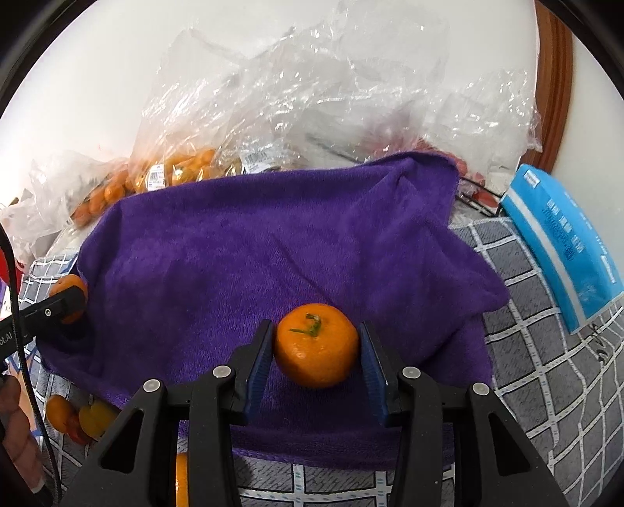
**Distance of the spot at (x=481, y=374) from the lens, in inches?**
about 3.3 inches

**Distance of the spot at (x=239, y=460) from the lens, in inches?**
about 3.7 inches

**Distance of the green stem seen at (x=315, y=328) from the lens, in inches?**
about 4.0 inches

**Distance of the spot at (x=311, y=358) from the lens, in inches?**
about 3.7 inches

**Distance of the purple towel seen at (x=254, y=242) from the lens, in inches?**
about 7.5 inches

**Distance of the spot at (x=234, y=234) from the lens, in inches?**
about 7.9 inches

